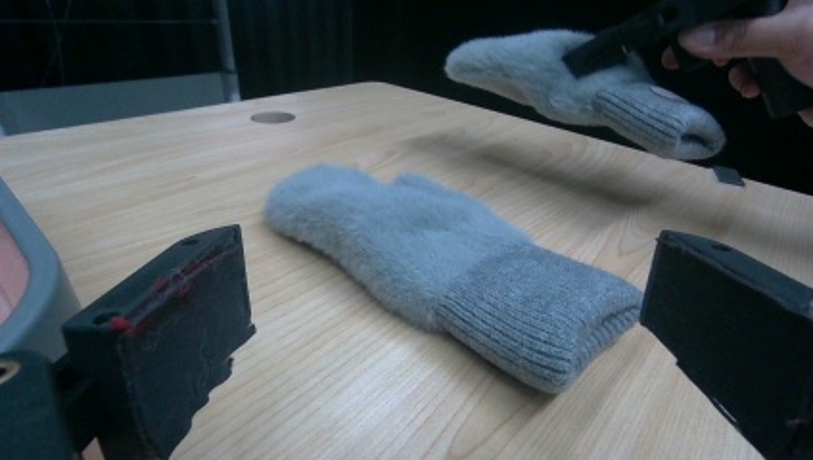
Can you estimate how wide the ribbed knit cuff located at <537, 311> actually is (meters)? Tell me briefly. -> My estimate is 0.063 metres.
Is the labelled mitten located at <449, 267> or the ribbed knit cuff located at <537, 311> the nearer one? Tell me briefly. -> The ribbed knit cuff is closest.
